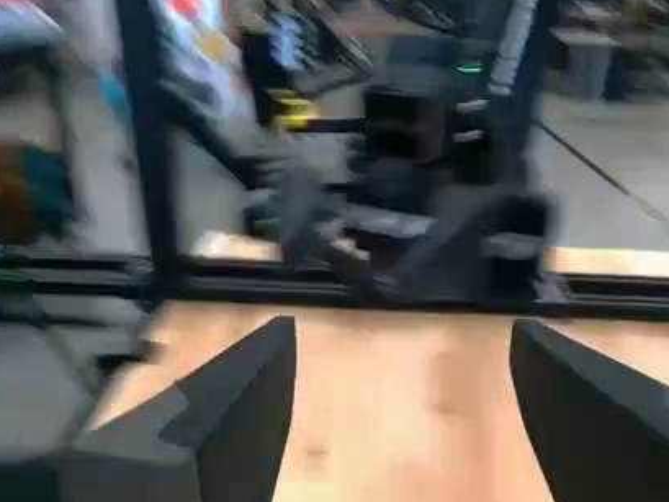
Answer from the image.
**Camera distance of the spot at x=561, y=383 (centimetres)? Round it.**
8

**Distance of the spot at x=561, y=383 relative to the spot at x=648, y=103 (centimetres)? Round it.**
541

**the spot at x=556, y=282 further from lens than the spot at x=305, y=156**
yes

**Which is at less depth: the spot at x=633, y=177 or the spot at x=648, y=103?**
spot at x=633, y=177

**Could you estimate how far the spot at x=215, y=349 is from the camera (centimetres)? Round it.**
53

